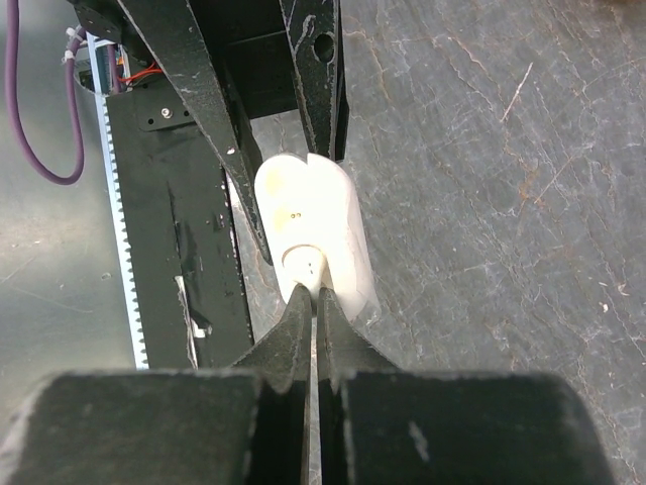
What's the range from the camera to the surface at (565, 336)?
0.385 metres
The surface at (30, 239) — depth?
0.432 metres
How far would I have to move to get from the surface at (309, 176) to the surface at (132, 34) in a straight line?
0.329 metres
Would the surface at (309, 176) be more than 0.079 metres from the camera in this shot?
Yes
How far off is the surface at (506, 337) from whoever took this picture?
0.390 metres
what's the real distance the surface at (89, 236) to the surface at (565, 336)
0.506 metres
